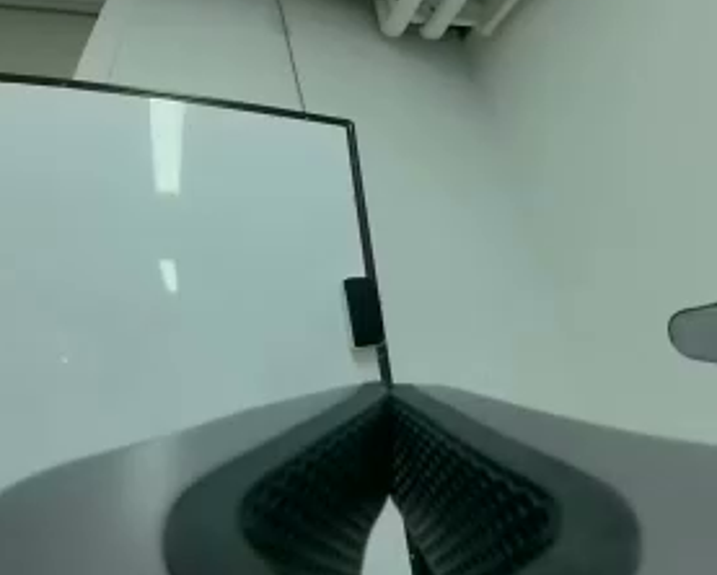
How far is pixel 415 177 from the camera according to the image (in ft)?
4.242

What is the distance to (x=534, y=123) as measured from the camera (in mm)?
1391

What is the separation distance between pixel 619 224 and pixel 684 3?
0.780m

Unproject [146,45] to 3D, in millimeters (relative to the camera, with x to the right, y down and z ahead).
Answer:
(-687, -725, 996)

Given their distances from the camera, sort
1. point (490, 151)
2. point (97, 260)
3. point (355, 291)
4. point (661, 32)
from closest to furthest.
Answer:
point (97, 260) < point (355, 291) < point (661, 32) < point (490, 151)

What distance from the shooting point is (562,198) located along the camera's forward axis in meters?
1.325

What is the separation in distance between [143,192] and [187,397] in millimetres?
326

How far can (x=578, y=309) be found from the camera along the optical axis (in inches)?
51.25

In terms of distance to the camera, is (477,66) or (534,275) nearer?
(534,275)

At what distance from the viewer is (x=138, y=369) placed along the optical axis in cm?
52.2

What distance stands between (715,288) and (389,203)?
103.2cm

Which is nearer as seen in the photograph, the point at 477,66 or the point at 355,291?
the point at 355,291

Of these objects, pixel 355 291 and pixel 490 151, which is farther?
pixel 490 151

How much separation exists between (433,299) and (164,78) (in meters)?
1.054

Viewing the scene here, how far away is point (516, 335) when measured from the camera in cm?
127.5

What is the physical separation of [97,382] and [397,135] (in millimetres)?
1173

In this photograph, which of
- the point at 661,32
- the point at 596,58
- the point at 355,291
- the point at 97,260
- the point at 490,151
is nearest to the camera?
the point at 97,260

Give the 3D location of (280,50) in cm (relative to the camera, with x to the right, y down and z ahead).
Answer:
(-29.2, -83.1, 121.3)

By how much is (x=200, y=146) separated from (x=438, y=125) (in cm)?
106.9

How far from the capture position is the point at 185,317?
56.6cm

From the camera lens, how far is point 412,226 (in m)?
1.227

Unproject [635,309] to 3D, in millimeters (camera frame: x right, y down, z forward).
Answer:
(897, 106, 1118)

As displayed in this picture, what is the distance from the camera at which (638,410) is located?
3.672 feet
